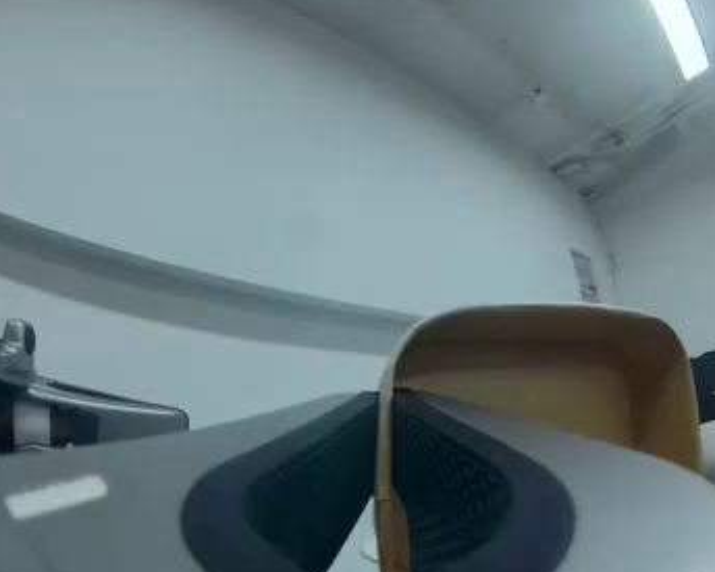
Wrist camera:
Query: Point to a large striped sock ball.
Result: can't see any large striped sock ball
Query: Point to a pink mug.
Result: pink mug not found
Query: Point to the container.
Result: (558,365)
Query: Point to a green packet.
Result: not in view
